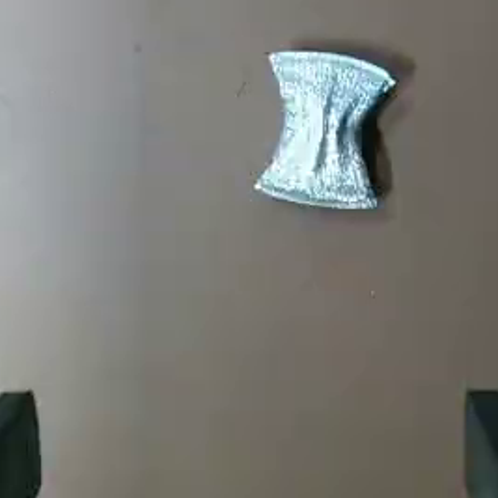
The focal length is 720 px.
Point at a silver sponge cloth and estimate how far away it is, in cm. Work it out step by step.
Position in the image: (329, 90)
Opposite edges: (317, 206), (334, 54)
Apparent size = √((334 - 317)² + (206 - 54)²) = 153 px
True size ≈ 12.0 cm
Depth = focal length · true size / apparent size = 720 · 12.0 / 153 = 56.5 cm
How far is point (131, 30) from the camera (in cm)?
56.3
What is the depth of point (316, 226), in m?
0.590
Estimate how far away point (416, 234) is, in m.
0.589
